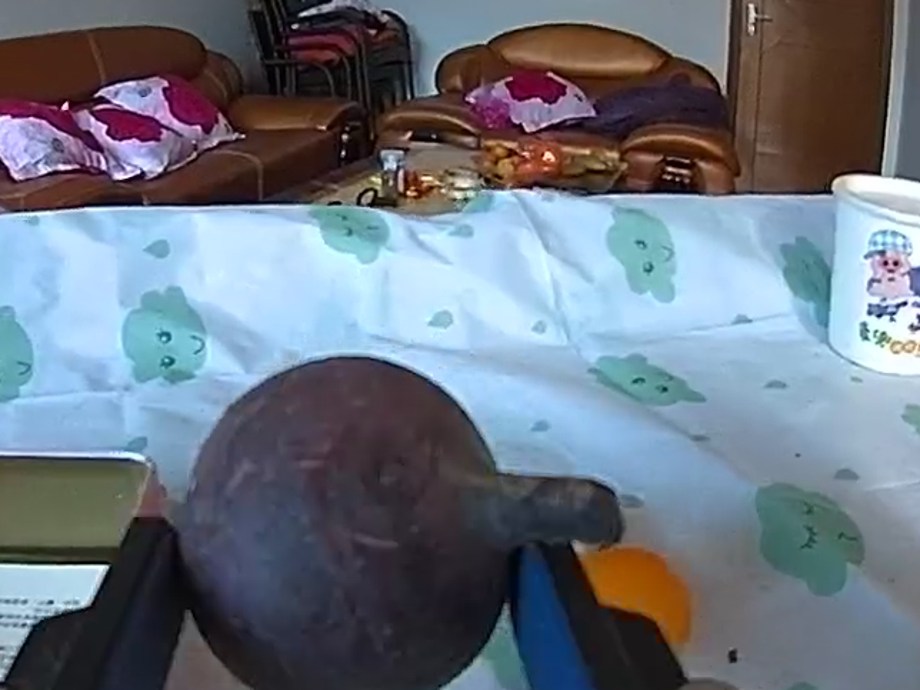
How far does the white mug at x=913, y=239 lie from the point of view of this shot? 0.394 m.
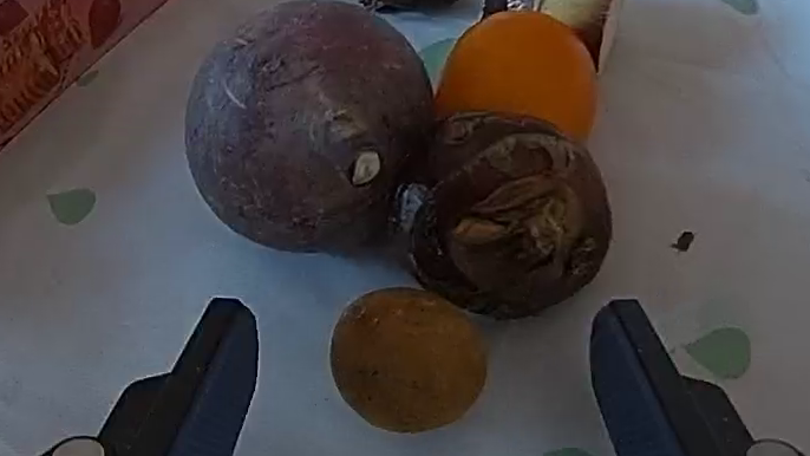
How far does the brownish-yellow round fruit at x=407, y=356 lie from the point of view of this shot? 0.115 m.
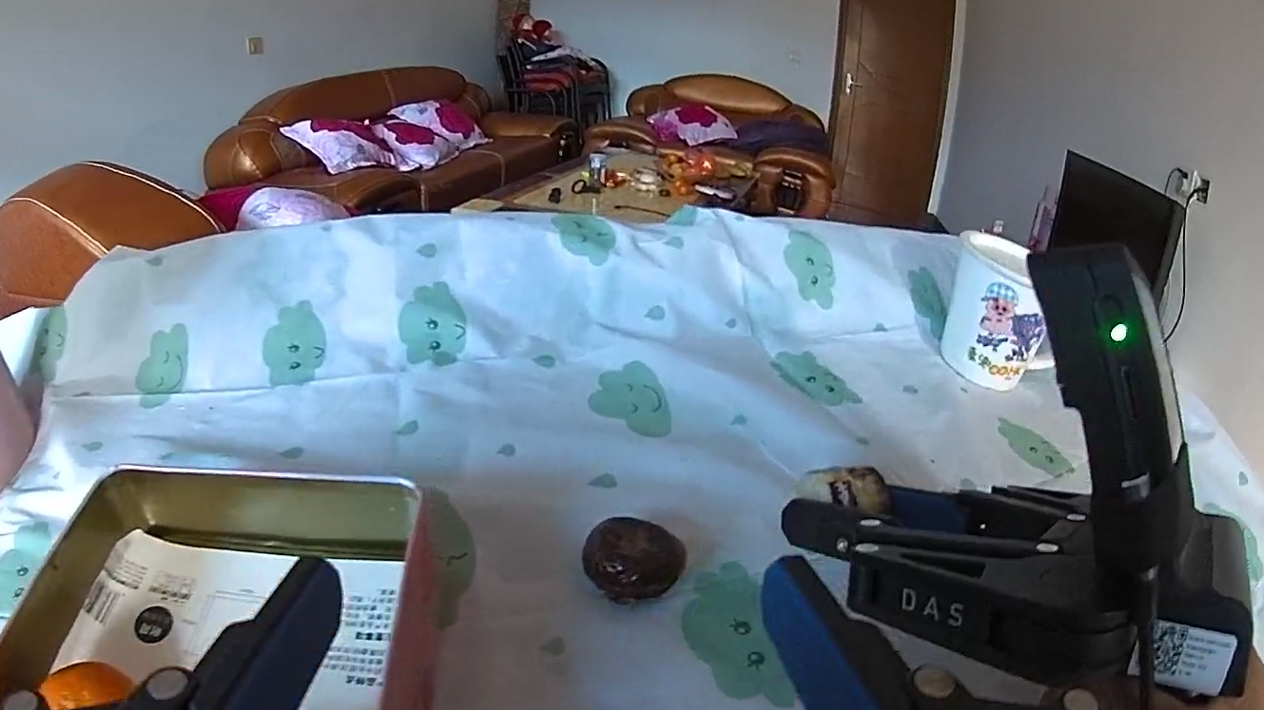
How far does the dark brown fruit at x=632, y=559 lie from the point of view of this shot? 0.204 m.
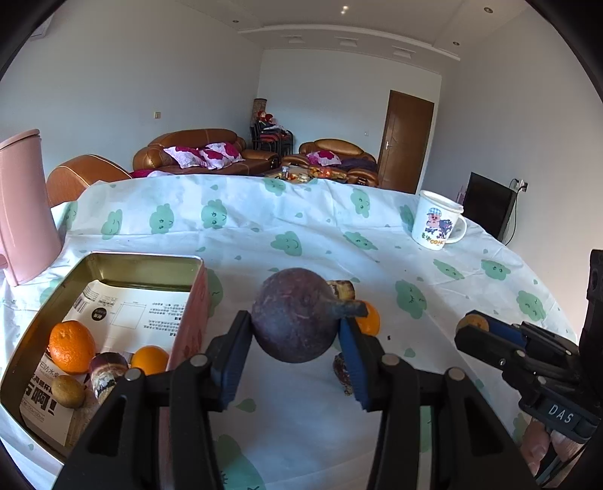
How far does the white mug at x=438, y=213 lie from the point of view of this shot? 0.359 m.
